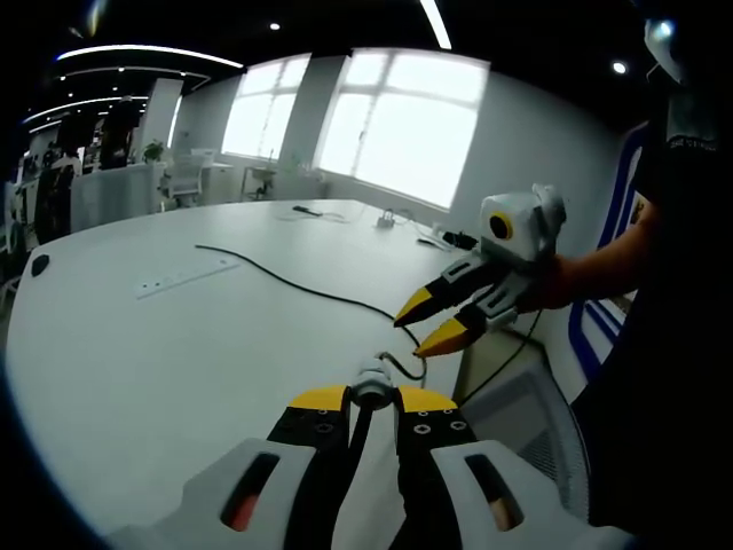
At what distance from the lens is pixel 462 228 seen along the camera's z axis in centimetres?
226.2

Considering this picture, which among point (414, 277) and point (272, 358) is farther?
point (414, 277)

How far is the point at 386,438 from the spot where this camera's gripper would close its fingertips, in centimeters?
22.3

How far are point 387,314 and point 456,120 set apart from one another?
241.1 centimetres

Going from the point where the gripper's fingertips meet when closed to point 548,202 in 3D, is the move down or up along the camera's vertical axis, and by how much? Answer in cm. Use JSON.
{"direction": "up", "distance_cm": 12.6}

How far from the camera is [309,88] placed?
2.559 metres

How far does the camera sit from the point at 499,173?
76.56 inches

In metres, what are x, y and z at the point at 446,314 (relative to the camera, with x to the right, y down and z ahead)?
(0.210, 0.102, 0.646)

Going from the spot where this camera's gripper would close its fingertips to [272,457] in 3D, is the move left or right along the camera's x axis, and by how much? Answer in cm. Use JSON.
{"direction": "left", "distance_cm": 3.3}

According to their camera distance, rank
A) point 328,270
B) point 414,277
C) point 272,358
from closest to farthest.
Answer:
point 272,358
point 328,270
point 414,277

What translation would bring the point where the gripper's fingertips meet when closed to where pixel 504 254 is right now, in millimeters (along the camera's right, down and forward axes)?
(131, -82, 101)

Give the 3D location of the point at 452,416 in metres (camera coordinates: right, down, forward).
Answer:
(0.032, 0.053, 0.078)

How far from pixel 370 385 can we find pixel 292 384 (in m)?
0.259

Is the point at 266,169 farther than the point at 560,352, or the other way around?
the point at 266,169

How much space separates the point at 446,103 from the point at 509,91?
28.73 inches

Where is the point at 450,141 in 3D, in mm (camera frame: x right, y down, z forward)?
(828, -1408, 2121)

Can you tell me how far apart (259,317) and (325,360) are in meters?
0.155

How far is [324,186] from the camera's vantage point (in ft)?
9.484

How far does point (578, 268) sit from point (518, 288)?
0.356 feet

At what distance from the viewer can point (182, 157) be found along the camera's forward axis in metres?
2.258

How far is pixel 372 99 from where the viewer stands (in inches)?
92.10

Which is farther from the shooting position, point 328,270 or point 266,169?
point 266,169

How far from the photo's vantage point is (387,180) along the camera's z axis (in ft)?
8.377

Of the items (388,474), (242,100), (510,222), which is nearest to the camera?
(510,222)

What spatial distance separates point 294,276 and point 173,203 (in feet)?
10.721

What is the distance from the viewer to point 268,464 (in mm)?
51

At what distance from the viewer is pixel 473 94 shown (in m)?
1.826
